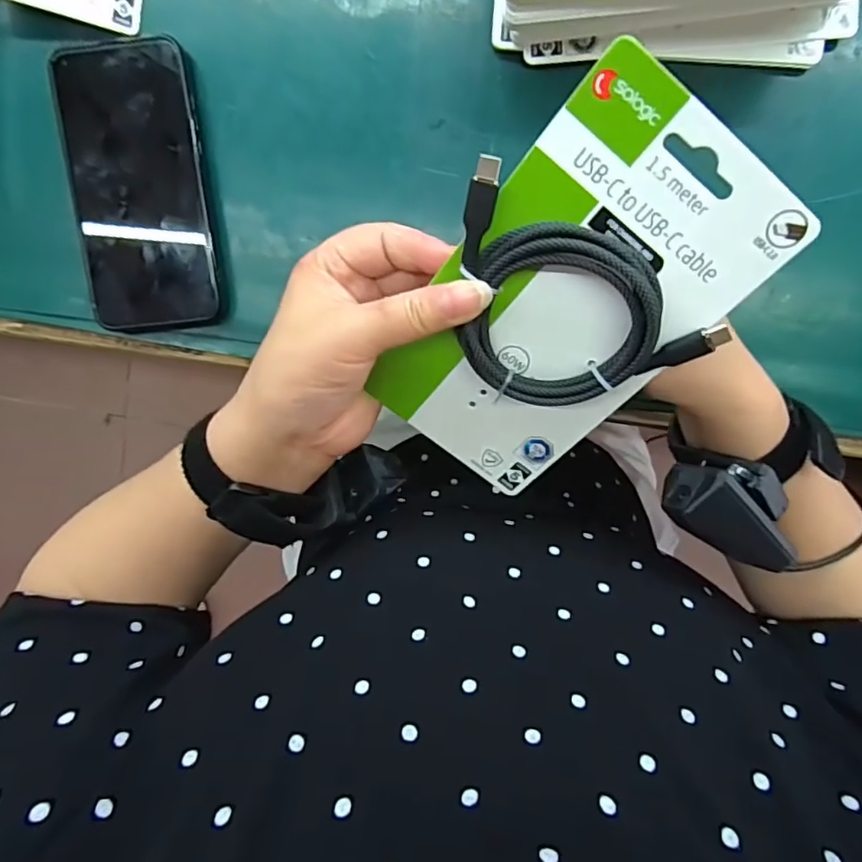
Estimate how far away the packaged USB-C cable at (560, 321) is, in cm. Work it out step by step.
Edge pixels: (713, 112), (380, 447)
Real size across the view ≈ 19.5 cm
Size in the image = √((713 - 380)² + (447 - 112)²) = 472 px
Focal length ≈ 560 px
Distance = focal length × real size / size in the image = 560 × 19.5 / 472 = 23.1 cm
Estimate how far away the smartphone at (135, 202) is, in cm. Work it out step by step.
Edge pixels: (115, 39), (158, 330)
Real size across the view ≈ 17.0 cm
Size in the image = √((158 - 115)² + (330 - 39)²) = 294 px
Distance = focal length × real size / size in the image = 560 × 17.0 / 294 = 32.4 cm
